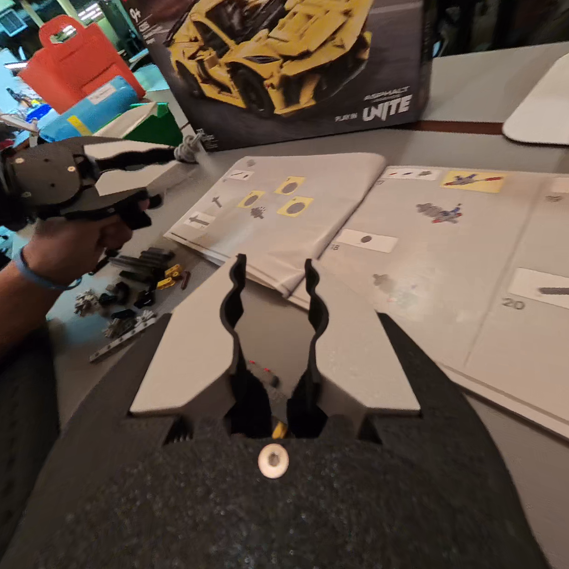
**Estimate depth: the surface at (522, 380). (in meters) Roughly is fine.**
The surface at (522, 380) sits about 0.14 m away.

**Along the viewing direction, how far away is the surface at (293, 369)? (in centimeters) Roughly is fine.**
19 cm, roughly.

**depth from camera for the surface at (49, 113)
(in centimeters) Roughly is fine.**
I'd say 255 cm.

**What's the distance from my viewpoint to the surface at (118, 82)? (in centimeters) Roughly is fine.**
It's 95 cm away.

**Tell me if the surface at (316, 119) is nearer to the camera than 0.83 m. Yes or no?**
yes

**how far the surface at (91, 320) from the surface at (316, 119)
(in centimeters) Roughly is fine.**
Close to 41 cm.

